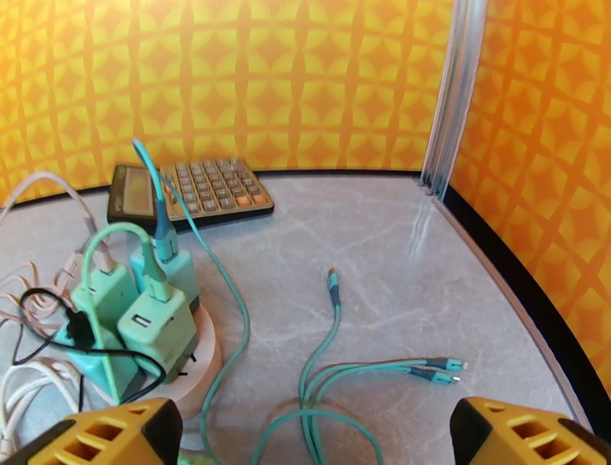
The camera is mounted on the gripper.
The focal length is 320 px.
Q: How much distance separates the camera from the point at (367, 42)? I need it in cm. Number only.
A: 36.9
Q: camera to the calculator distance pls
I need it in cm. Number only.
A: 34.2
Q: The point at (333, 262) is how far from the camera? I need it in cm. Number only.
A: 30.5
